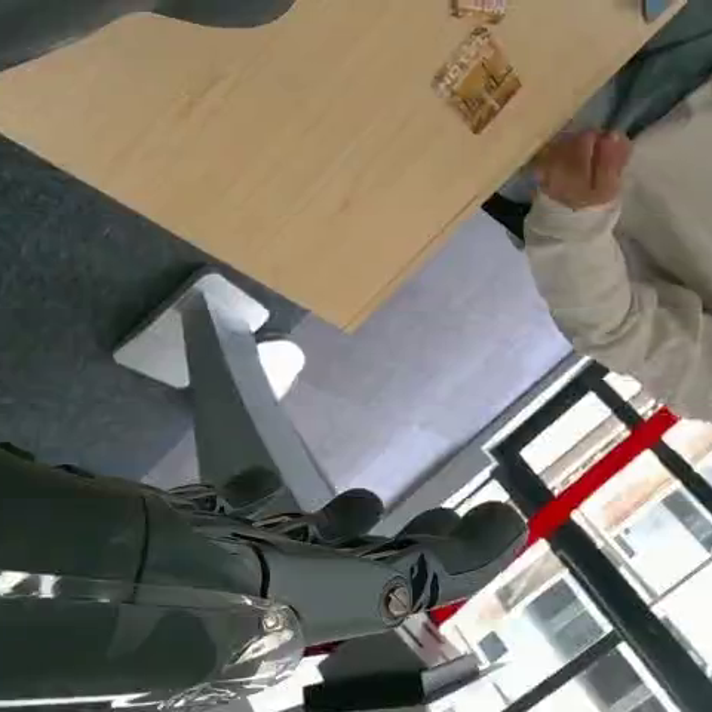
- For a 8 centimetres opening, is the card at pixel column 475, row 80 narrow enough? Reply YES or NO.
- YES.
